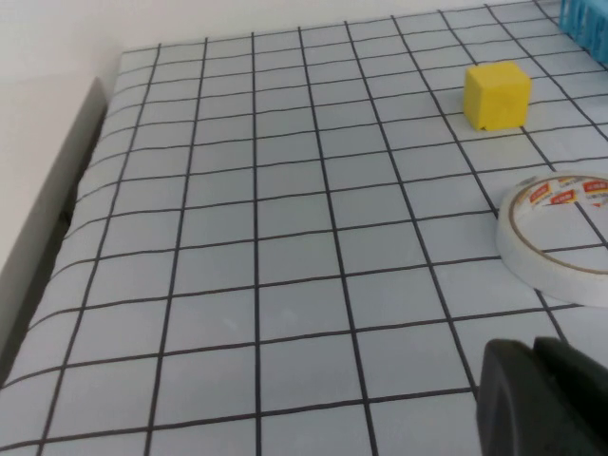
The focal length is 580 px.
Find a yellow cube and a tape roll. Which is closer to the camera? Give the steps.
Yellow cube: pixel (497, 87), depth ≈ 43.3 cm
Tape roll: pixel (568, 282), depth ≈ 30.5 cm
Comparison: 30.5 < 43.3
Answer: tape roll
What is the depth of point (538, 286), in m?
0.319
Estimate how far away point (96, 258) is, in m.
0.378
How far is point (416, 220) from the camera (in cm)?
37.9
